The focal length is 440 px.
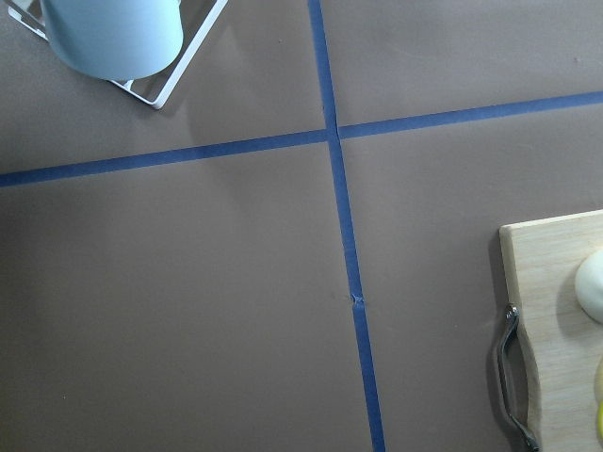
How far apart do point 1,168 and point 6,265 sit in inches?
2.90

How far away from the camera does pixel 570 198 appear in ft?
1.142

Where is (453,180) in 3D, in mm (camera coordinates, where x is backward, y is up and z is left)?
(-345, 38, -119)

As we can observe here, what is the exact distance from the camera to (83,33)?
222mm

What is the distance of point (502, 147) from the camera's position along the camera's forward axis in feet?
1.138

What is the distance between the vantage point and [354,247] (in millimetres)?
342

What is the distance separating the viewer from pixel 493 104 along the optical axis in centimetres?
34.7

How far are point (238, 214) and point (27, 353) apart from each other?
0.191m

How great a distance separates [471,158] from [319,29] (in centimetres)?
15.6

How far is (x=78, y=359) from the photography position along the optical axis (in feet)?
1.089

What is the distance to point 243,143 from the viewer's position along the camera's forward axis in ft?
1.112

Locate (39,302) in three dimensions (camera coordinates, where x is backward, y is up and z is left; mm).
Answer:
(-331, -56, 199)

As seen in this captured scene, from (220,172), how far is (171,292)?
0.325ft

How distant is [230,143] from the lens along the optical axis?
0.339m

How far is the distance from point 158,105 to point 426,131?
0.681 ft

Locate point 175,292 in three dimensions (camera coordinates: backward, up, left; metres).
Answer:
(-0.336, -0.049, 0.097)

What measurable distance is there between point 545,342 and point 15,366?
401 millimetres

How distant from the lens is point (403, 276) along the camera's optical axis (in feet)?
1.127
